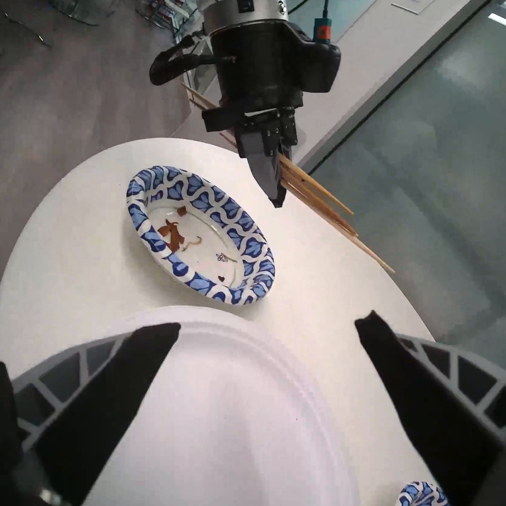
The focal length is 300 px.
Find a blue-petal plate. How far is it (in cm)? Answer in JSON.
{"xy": [201, 203], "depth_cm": 37.9}
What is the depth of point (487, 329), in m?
0.743
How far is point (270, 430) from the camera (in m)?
0.235
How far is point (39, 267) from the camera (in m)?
0.203
